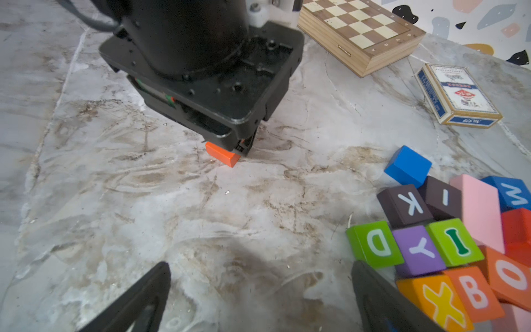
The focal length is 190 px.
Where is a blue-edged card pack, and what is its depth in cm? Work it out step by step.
Pixel: (460, 104)
Edges: (428, 63), (476, 127)
Apparent span = √((476 - 428)² + (127 - 63)²) = 80 px
Physical span ≈ 9.6 cm
Depth = focal length × physical span / apparent span = 190 × 9.6 / 80 = 22.8 cm
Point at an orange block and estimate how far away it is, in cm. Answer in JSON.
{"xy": [432, 293], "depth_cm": 12.6}
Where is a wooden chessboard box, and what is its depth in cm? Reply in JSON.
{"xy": [367, 37], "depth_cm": 25.8}
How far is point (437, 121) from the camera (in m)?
0.23
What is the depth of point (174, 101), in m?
0.10
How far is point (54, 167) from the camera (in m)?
0.17
